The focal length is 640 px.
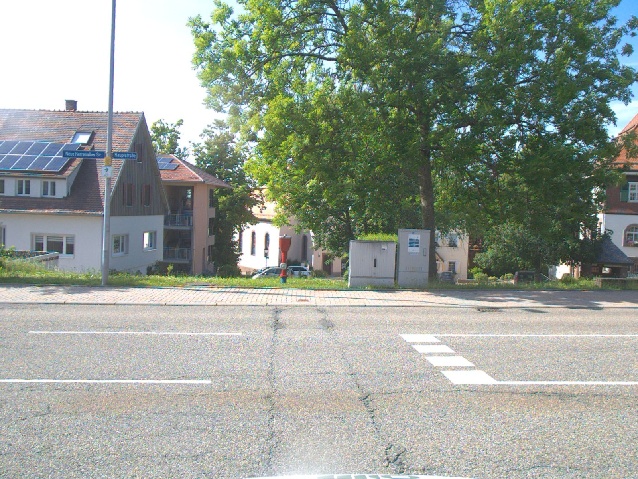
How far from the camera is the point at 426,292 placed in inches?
597

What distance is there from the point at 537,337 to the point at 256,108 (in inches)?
455

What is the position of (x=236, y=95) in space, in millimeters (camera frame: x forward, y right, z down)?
(17549, -2234, -3716)

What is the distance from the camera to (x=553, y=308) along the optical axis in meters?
13.1

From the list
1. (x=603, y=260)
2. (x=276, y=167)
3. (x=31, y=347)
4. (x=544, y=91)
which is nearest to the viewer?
(x=31, y=347)

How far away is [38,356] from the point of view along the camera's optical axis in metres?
7.85

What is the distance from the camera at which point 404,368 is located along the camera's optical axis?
7434 mm

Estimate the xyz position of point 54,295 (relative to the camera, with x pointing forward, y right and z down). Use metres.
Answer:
(13.94, -5.66, 1.15)

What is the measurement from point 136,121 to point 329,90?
99.7 feet

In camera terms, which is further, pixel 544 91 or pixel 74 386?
pixel 544 91

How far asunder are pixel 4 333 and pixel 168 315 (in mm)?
2735

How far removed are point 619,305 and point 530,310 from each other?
2.26 m

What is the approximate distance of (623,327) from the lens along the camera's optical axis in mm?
10649

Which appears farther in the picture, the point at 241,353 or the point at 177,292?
the point at 177,292

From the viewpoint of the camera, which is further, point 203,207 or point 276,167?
point 203,207

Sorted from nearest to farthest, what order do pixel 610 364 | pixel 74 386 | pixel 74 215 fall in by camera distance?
pixel 74 386
pixel 610 364
pixel 74 215

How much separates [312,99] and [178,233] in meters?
55.6

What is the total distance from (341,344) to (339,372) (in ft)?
5.46

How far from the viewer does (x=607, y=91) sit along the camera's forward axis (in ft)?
60.7

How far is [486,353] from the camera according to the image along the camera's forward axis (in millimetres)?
8313

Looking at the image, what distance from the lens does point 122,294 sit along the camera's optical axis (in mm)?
14192

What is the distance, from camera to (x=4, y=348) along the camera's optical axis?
8.35 m

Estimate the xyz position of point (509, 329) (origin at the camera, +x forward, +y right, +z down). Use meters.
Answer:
(10.33, 3.07, 1.38)
